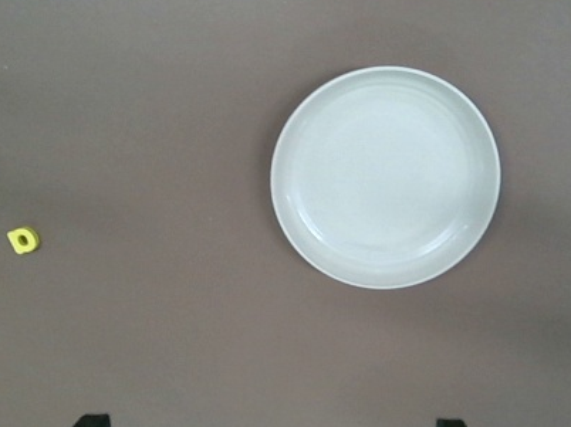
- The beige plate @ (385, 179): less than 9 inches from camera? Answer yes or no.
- No
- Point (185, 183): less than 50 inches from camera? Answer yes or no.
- Yes
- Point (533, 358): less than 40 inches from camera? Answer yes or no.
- Yes
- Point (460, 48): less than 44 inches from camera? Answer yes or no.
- Yes
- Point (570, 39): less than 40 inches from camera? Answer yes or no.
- Yes
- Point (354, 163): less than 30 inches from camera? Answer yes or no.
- Yes
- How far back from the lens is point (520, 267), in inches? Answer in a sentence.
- The estimated depth of point (520, 267) from the camera is 20.0 inches.
